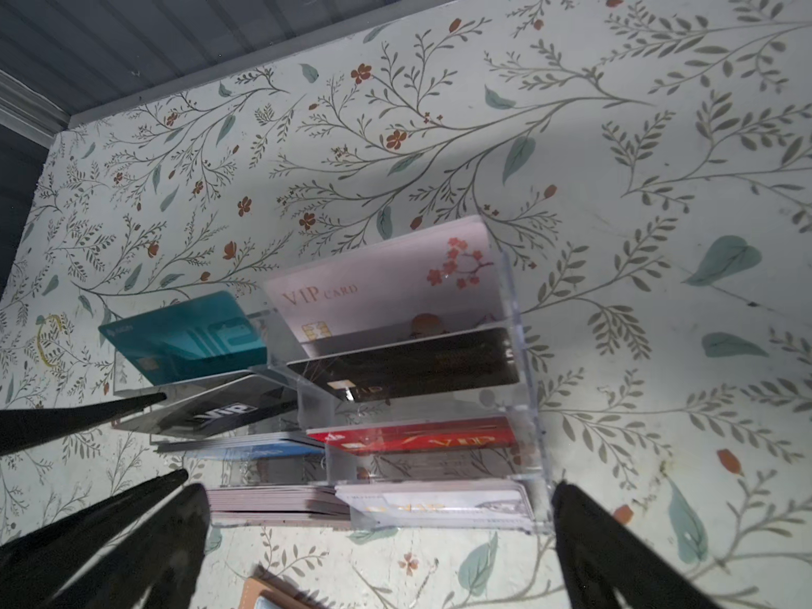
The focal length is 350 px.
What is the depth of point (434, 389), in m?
0.157
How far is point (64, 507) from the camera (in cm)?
31.9
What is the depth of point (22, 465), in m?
0.358
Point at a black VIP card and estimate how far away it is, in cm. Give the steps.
Pixel: (461, 360)
Endpoints: (310, 380), (513, 354)
Size in pixels = √((513 - 310)² + (380 - 354)²) = 205 px
Physical size ≈ 8.5 cm
Distance from the camera = focal length × physical size / size in pixels = 350 × 8.5 / 205 = 14.5 cm
